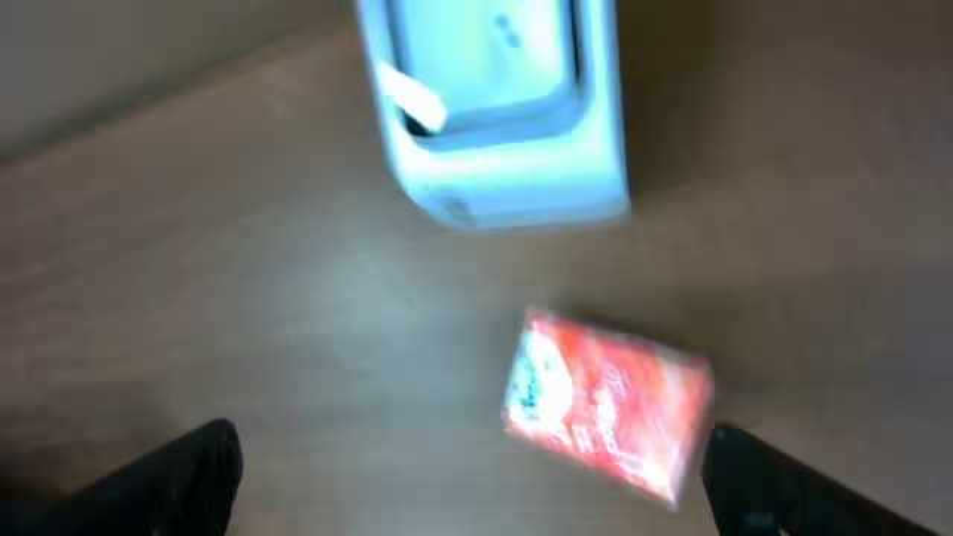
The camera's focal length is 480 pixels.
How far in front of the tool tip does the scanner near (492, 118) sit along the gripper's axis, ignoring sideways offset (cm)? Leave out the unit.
11.7
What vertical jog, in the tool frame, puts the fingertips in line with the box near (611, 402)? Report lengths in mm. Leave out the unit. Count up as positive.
-60
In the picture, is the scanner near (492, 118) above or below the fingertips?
above
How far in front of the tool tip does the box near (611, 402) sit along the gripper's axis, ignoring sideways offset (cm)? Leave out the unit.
8.3
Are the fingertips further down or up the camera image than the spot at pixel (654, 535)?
up
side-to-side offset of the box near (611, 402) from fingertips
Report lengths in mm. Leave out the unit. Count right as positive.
56
